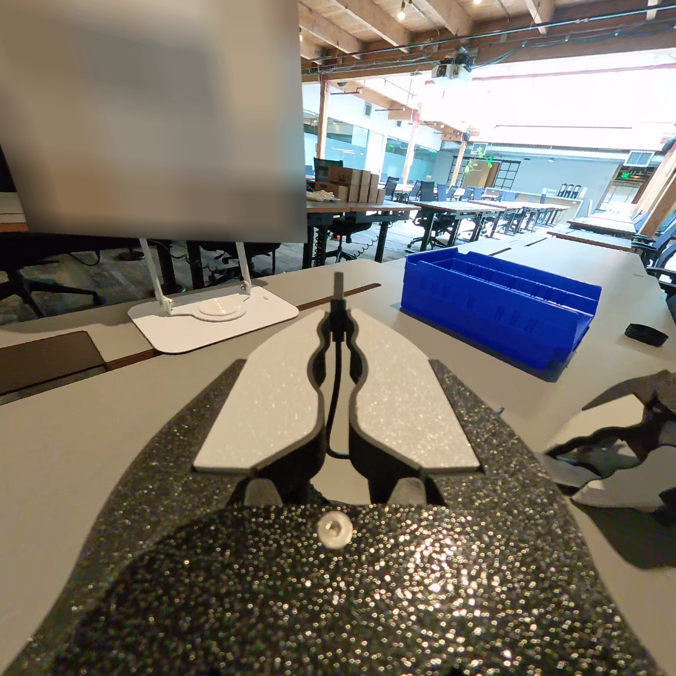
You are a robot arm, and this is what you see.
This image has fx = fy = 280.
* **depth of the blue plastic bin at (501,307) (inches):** 17.0
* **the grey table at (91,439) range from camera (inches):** 9.7
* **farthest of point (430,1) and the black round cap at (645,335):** point (430,1)
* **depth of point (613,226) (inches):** 152.0
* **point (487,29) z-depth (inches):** 190.1
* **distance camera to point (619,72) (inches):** 179.3
